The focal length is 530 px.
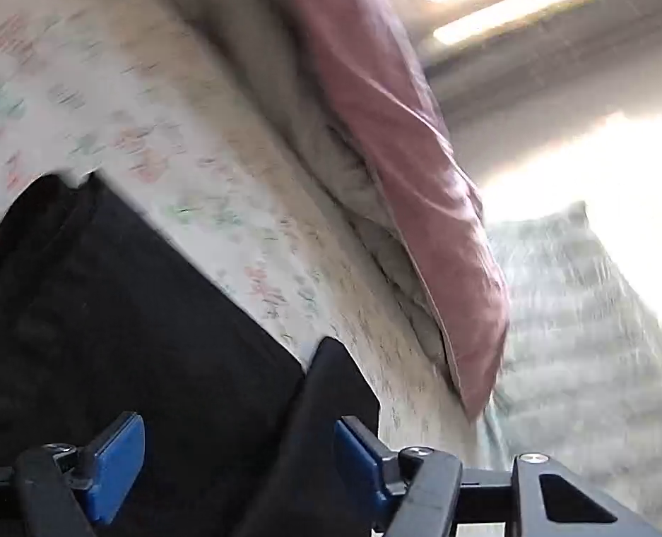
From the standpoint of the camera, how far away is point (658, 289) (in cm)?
149.5

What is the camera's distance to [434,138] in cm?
76.8

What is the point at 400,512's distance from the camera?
0.076m

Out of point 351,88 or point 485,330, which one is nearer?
point 351,88

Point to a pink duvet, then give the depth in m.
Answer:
(383,105), 0.661 m

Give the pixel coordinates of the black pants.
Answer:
(115, 345)

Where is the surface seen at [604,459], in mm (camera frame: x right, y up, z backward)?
(721, -465, -1149)

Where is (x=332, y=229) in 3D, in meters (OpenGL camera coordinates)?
(0.002, 0.050, -0.683)

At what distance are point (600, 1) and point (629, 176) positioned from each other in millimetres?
920

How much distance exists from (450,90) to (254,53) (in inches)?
78.22

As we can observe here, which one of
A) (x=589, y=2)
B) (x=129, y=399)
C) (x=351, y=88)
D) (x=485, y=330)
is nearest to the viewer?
(x=129, y=399)

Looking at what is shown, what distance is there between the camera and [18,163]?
213mm

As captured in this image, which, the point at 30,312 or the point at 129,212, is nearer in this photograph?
the point at 30,312

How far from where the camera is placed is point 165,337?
0.252 meters

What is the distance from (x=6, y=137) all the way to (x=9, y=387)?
0.126m

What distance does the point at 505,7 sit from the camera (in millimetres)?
2120

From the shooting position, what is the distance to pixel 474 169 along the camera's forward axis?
2.289 m

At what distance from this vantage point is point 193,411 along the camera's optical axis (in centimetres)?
25.0

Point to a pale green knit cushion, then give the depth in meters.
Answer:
[588,345], 1.405 meters

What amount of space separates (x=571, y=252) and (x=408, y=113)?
1209 millimetres
